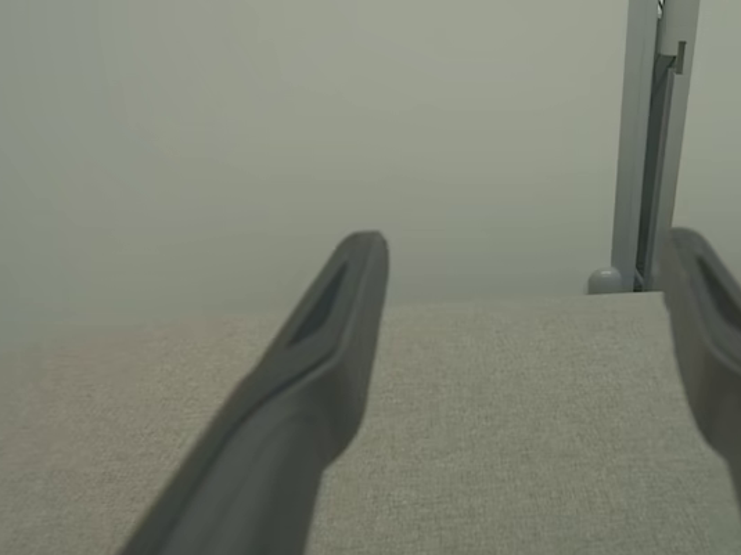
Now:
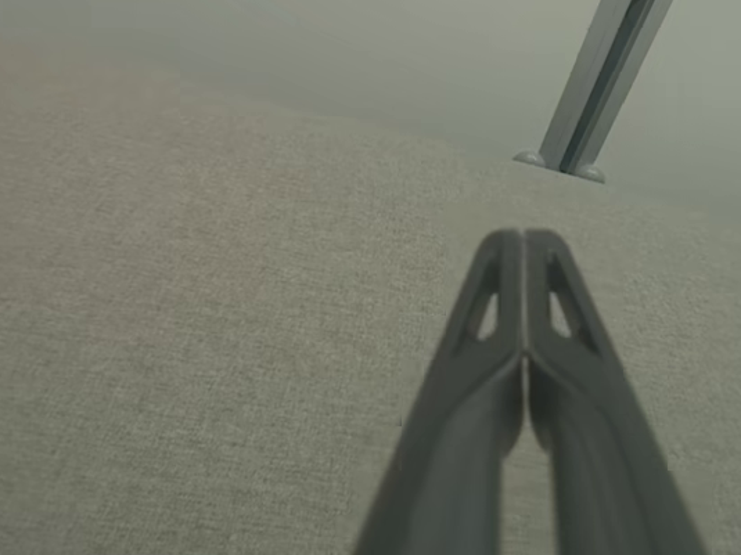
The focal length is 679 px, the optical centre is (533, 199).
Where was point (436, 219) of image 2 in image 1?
[523, 390]
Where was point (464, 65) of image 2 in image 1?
[515, 209]
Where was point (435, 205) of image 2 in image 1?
[518, 376]
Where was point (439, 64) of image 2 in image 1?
[492, 215]
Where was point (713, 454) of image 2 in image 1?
out of view
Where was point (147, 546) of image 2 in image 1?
out of view
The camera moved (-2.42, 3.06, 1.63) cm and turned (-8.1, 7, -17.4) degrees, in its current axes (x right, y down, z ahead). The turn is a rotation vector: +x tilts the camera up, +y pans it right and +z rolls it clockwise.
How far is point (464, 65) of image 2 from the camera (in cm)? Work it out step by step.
Same point in image 1: (515, 209)
Lens distortion: small
With the camera's turn undone = (515, 209) rotated by (8.1, -7, 17.4) degrees = (444, 95)
Parallax in y = 95 - 65 = 30 px
Pixels from centre = 95 - 199 = -104 px
Depth = (focal length * move down - pixels from centre * move ahead) / parallax = (679 * 3.06 - (-104) * 1.63) / 30 = (2077.74 - (-169.52)) / 30 = 2247.26 / 30 = 74.9 cm
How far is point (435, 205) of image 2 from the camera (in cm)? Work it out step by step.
Same point in image 1: (518, 376)
Lens distortion: small
With the camera's turn undone = (518, 376) rotated by (8.1, -7, 17.4) degrees = (399, 255)
Parallax in y = 255 - 205 = 50 px
Pixels from centre = 255 - 199 = 56 px
Depth = (focal length * move down - pixels from centre * move ahead) / parallax = (679 * 3.06 - 56 * 1.63) / 50 = (2077.74 - 91.28) / 50 = 1986.46 / 50 = 39.7 cm
